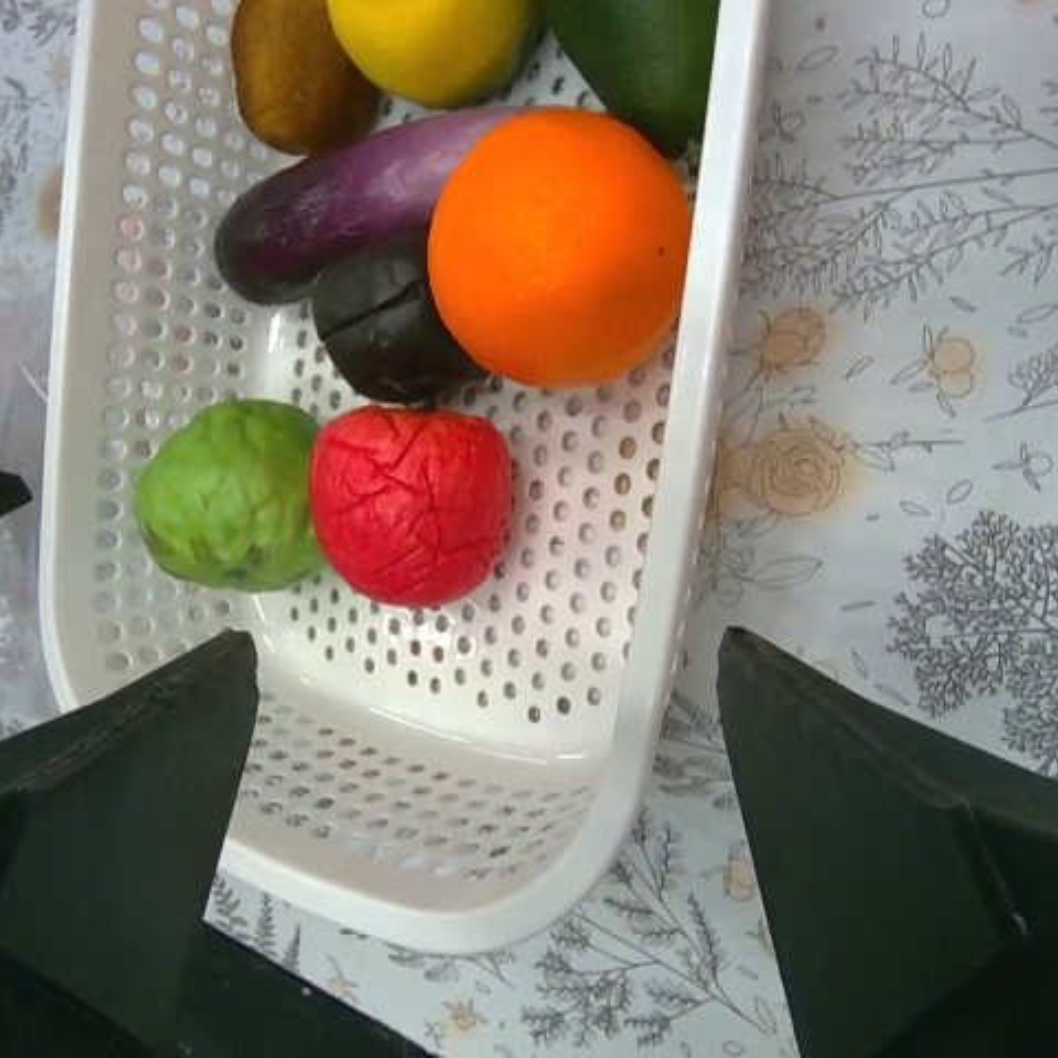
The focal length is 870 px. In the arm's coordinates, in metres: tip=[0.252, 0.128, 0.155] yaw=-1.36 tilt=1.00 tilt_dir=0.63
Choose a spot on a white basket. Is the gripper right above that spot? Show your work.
White basket: pixel (441, 792)
Spot straight below the gripper: (734, 602)
Offset right in the image ≈ -0.091 m
Offset up in the image ≈ -0.066 m
Image right, in the arm's axes = (cos(yaw), sin(yaw)) = (cos(-1.36), sin(-1.36)) = (0.209, -0.978)
Image up, in the arm's axes = (-sin(yaw), cos(yaw)) = (0.978, 0.209)
Move = offset right · image right + offset up · image up = -0.091 · (0.209, -0.978) + (-0.066) · (0.978, 0.209) = (-0.084, 0.075) m
Target = tip + move = (0.252, 0.128) + (-0.084, 0.075) = (0.168, 0.203) m
Length of the move = √((-0.084)² + 0.075²) = 0.113 m
Lined up (within 0.02 m)? 0.113 ≥ 0.02, so no
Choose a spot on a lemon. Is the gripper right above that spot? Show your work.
Lemon: pixel (437, 54)
Spot straight below the gripper: (734, 602)
Offset right in the image ≈ -0.075 m
Offset up in the image ≈ 0.169 m
Image right, in the arm's axes = (cos(yaw), sin(yaw)) = (cos(-1.36), sin(-1.36)) = (0.209, -0.978)
Image up, in the arm's axes = (-sin(yaw), cos(yaw)) = (0.978, 0.209)
Move = offset right · image right + offset up · image up = -0.075 · (0.209, -0.978) + 0.169 · (0.978, 0.209) = (0.150, 0.109) m
Target = tip + move = (0.252, 0.128) + (0.150, 0.109) = (0.402, 0.237) m
Length of the move = √(0.150² + 0.109²) = 0.185 m
Lined up (within 0.02 m)? 0.185 ≥ 0.02, so no
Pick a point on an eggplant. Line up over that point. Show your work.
Eggplant: pixel (353, 197)
Spot straight below the gripper: (734, 602)
Offset right in the image ≈ -0.112 m
Offset up in the image ≈ 0.133 m
Image right, in the arm's axes = (cos(yaw), sin(yaw)) = (cos(-1.36), sin(-1.36)) = (0.209, -0.978)
Image up, in the arm's axes = (-sin(yaw), cos(yaw)) = (0.978, 0.209)
Move = offset right · image right + offset up · image up = -0.112 · (0.209, -0.978) + 0.133 · (0.978, 0.209) = (0.107, 0.137) m
Target = tip + move = (0.252, 0.128) + (0.107, 0.137) = (0.359, 0.265) m
Length of the move = √(0.107² + 0.137²) = 0.174 m
Lined up before moving (within 0.02 m)? 0.174 ≥ 0.02, so no
